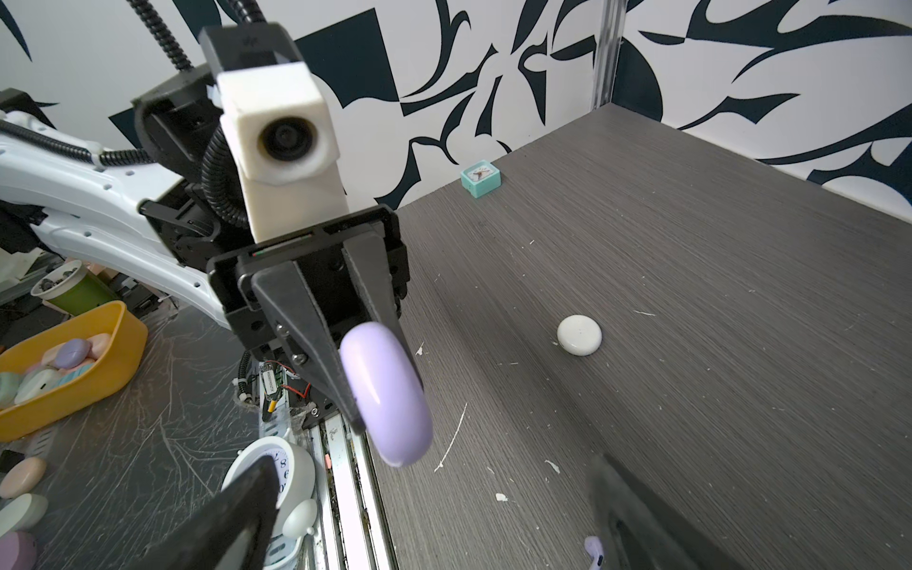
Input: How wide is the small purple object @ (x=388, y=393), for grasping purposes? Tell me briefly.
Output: roughly 0.022 meters
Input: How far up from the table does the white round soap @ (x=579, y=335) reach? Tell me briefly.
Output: It's 0.019 meters tall.
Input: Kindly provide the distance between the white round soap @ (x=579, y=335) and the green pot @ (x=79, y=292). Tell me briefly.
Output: Just about 0.854 meters.
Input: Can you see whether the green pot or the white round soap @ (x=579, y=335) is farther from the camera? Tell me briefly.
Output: the green pot
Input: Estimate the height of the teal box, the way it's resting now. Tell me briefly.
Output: Its top is 0.027 meters up.
